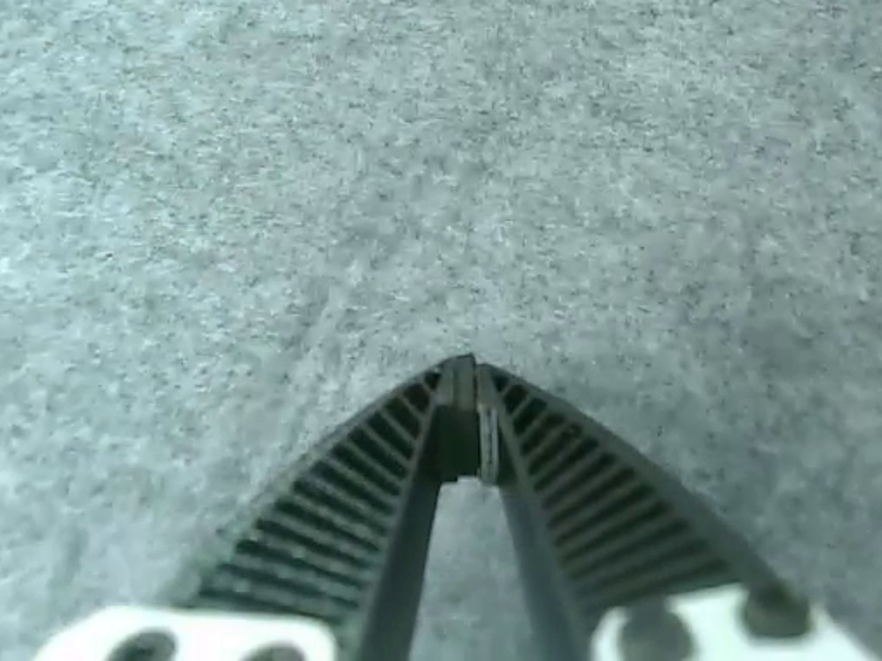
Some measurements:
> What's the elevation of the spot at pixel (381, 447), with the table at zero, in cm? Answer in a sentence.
Its height is 6.0 cm.
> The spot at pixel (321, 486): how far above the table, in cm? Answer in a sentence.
Its height is 6.6 cm.
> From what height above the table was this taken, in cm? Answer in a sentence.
The camera is at 16.8 cm.
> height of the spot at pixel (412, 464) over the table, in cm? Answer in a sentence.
It's 6.2 cm up.
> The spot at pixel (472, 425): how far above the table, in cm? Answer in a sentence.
Its height is 5.3 cm.
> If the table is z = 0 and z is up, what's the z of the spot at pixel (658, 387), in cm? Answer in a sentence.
Its height is 0.0 cm.
